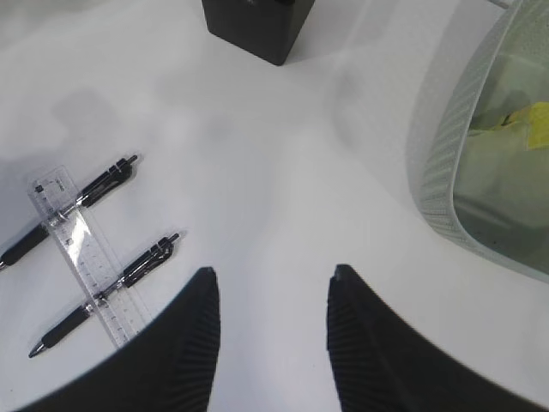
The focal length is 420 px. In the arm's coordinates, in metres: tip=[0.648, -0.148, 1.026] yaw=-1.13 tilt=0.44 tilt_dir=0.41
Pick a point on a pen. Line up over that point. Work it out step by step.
Pen: at (159, 253)
Where the gripper would land: (262, 223)
Error right in the image ≈ -0.084 m
Error up in the image ≈ -0.022 m
Image right, in the arm's axes = (cos(yaw), sin(yaw)) = (cos(-1.13), sin(-1.13)) = (0.427, -0.904)
Image up, in the arm's axes = (-sin(yaw), cos(yaw)) = (0.904, 0.427)
Move = error right * image right + error up * image up = -0.084 * (0.427, -0.904) + (-0.022) * (0.904, 0.427) = (-0.056, 0.067) m
Target = tip + move = (0.648, -0.148) + (-0.056, 0.067) = (0.592, -0.081) m
Distance to move = sqrt((-0.056)^2 + 0.067^2) = 0.087 m
Lined up already (within 0.02 m)? 0.087 >= 0.02, so no
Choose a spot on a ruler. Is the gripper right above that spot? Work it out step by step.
Ruler: at (54, 192)
Where the gripper would land: (262, 223)
Error right in the image ≈ -0.172 m
Error up in the image ≈ 0.027 m
Image right, in the arm's axes = (cos(yaw), sin(yaw)) = (cos(-1.13), sin(-1.13)) = (0.427, -0.904)
Image up, in the arm's axes = (-sin(yaw), cos(yaw)) = (0.904, 0.427)
Move = error right * image right + error up * image up = -0.172 * (0.427, -0.904) + 0.027 * (0.904, 0.427) = (-0.049, 0.167) m
Target = tip + move = (0.648, -0.148) + (-0.049, 0.167) = (0.599, 0.019) m
Distance to move = sqrt((-0.049)^2 + 0.167^2) = 0.174 m
Lined up (within 0.02 m)? 0.174 >= 0.02, so no
